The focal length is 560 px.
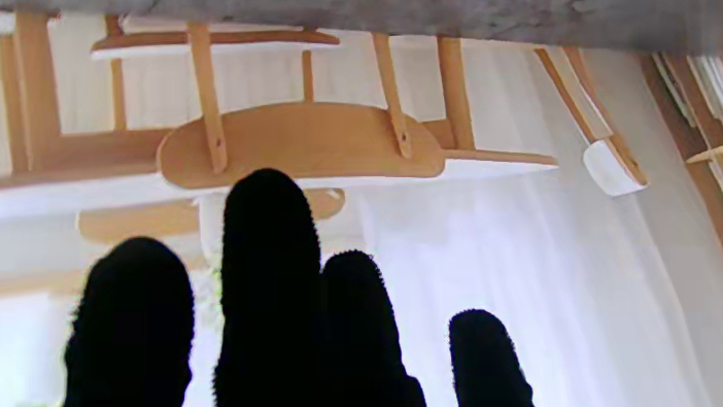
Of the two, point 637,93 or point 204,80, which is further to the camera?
point 637,93

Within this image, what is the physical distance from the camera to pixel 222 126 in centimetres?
36.4

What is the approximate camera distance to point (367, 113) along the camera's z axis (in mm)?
384

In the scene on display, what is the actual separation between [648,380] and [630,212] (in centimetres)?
12.6

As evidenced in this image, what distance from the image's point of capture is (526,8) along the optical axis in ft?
1.31

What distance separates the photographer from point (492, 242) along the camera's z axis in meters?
0.36

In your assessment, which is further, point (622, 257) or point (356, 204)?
point (622, 257)

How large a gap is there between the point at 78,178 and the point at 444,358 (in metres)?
0.23

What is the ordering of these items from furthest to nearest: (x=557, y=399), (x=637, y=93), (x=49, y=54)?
(x=637, y=93) → (x=49, y=54) → (x=557, y=399)

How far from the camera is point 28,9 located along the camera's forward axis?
1.205ft

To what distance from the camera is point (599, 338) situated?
0.35 meters

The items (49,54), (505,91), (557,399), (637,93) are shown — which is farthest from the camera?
(637,93)

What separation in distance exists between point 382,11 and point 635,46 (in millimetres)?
242

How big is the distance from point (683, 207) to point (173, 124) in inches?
14.85

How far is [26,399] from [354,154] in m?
0.21

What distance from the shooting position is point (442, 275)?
342 mm

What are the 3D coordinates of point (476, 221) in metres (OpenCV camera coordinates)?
(0.077, 0.012, 0.365)

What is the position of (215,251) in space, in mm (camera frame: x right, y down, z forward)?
(-79, 27, 324)

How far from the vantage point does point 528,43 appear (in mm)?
453

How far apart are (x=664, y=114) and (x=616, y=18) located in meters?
0.10

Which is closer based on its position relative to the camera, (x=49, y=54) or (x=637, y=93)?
(x=49, y=54)

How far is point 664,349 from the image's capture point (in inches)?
14.08

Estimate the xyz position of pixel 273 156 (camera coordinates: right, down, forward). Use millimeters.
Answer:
(-52, -28, 354)
